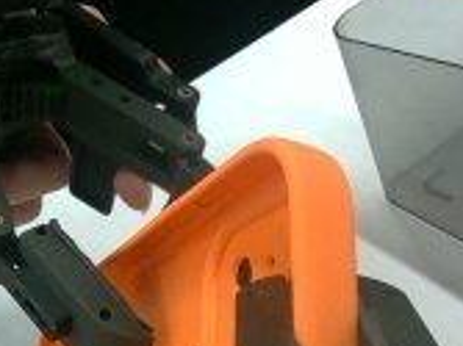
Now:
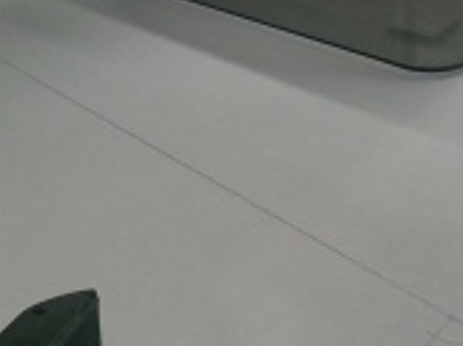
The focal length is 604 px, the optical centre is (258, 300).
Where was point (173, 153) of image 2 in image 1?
out of view
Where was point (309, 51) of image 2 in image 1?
out of view
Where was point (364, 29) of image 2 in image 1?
out of view
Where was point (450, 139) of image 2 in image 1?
out of view
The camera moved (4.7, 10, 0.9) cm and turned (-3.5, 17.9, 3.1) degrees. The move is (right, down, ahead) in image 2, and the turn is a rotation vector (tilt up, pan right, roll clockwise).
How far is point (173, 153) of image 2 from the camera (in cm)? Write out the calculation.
Match in image 1: out of view, so can't triangulate
Estimated depth ≈ 21.8 cm
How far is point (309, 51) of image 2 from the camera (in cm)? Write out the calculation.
Match in image 1: out of view, so can't triangulate
Estimated depth ≈ 24.2 cm
